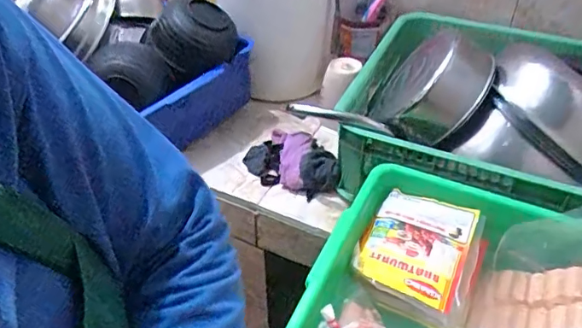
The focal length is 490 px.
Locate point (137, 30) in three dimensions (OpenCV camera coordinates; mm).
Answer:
(-253, -221, 818)

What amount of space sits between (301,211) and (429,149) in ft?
0.699

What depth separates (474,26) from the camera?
87.6 centimetres

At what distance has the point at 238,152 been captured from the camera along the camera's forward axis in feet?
2.716

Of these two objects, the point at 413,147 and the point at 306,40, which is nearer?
the point at 413,147

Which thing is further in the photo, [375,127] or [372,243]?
[375,127]

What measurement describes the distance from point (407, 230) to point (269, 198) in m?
0.253

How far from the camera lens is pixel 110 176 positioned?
0.933 feet

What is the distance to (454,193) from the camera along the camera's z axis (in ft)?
1.954

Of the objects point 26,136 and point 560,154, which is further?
point 560,154

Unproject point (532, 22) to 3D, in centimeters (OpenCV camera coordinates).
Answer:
(52.4, -30.7, 107.5)

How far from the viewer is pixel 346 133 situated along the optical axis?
0.664 meters

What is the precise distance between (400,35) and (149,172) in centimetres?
63.7

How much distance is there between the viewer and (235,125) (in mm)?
903

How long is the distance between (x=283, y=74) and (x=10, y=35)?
705mm

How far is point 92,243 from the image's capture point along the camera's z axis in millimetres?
278

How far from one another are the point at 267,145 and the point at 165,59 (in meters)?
0.212

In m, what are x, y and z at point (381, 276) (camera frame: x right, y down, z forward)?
(0.095, 0.118, 0.522)

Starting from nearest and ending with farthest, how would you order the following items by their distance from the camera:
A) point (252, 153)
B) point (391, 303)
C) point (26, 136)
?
point (26, 136) → point (391, 303) → point (252, 153)

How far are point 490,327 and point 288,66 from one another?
1.846 ft

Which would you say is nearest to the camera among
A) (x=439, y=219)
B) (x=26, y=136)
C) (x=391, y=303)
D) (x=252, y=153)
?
(x=26, y=136)

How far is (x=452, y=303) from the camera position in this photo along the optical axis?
0.511m

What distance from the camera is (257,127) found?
886 millimetres
